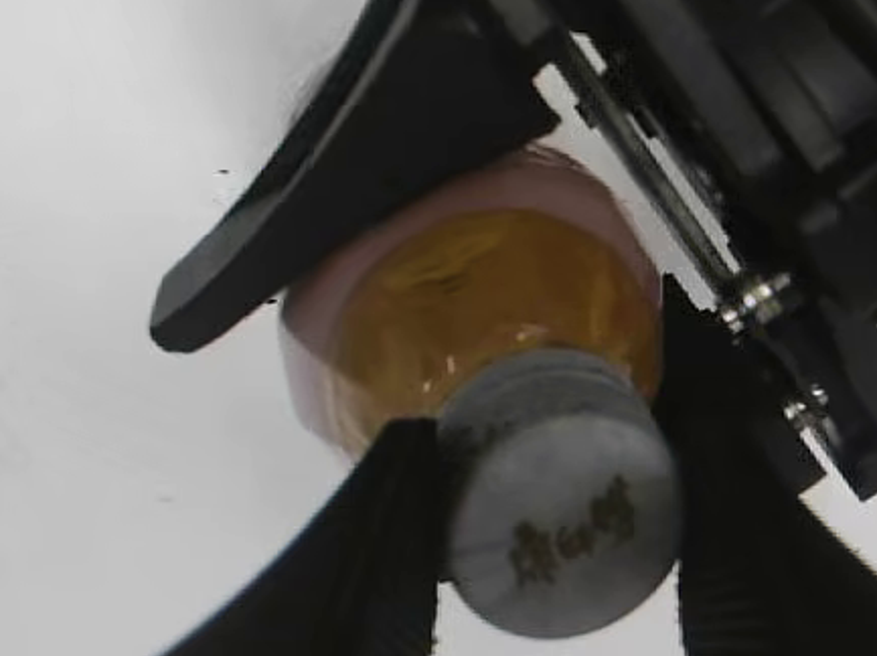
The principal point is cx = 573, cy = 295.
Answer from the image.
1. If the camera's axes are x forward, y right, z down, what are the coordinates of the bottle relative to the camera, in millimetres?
(132, -10, 2)
